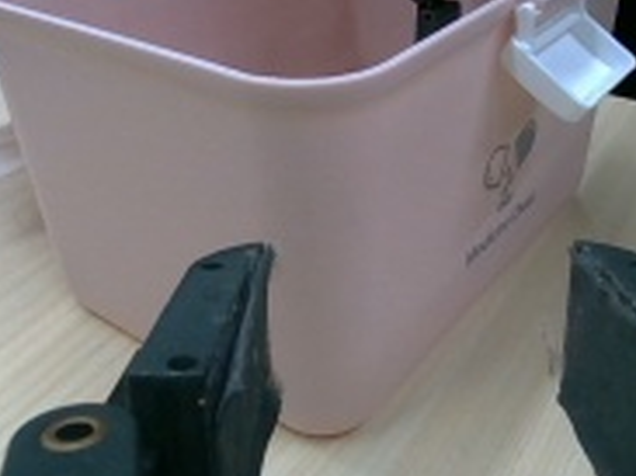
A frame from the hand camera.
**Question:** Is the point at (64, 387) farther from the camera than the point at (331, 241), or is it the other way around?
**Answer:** I think the point at (64, 387).

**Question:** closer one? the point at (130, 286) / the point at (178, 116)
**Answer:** I'd say the point at (178, 116).

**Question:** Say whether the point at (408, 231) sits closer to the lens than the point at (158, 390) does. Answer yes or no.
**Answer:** No.

